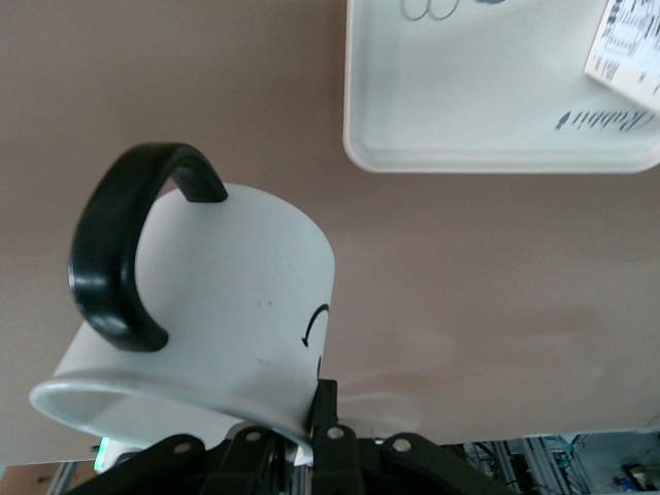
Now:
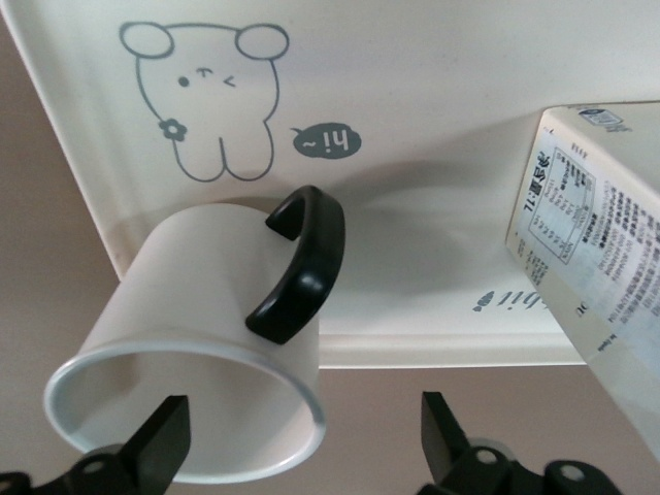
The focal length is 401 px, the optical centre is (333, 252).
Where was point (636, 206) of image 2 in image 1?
out of view
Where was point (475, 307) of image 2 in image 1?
[556, 126]
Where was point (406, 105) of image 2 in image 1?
out of view
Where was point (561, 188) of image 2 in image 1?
[631, 11]
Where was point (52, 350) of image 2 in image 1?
[264, 165]
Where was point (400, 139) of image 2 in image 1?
out of view
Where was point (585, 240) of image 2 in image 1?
[646, 35]
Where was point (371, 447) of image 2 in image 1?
[459, 268]
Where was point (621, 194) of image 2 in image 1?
out of view
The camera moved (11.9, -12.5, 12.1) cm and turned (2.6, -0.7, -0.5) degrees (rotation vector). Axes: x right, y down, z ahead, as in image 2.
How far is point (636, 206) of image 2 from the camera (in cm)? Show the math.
Match in image 1: out of view, so can't triangulate
Estimated depth ≈ 11.9 cm
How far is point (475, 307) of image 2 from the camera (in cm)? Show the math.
Match in image 1: (556, 126)
Lens distortion: small
Corrected for the turn = (556, 126) rotated by (-2.6, 0.7, 0.5) degrees = (561, 147)
Shift in y = 147 − 307 = -160 px
Pixels from centre = 147 − 252 = -105 px
Depth = (focal length × move down − pixels from centre × move ahead) / shift = (401 × (-12.5) − (-105) × 12.1) / (-160) = (-5012.5 − (-1270.5)) / (-160) = -3742 / (-160) = 23.4 cm
